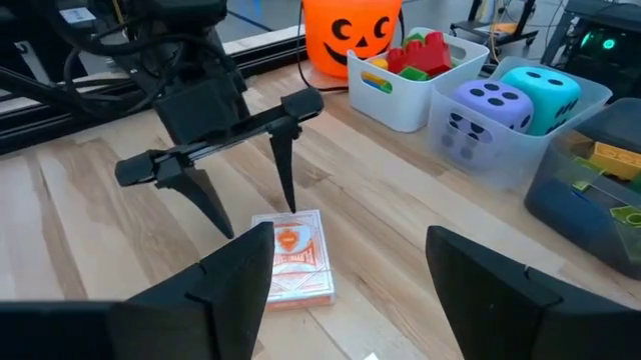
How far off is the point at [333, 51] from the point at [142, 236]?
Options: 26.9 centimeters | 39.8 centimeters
39.8 centimeters
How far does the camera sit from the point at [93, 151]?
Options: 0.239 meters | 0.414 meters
0.414 meters
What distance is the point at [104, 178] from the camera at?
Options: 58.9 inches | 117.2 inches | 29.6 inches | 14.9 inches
14.9 inches
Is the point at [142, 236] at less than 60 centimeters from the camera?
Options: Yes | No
Yes
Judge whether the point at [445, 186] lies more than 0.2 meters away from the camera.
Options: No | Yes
Yes
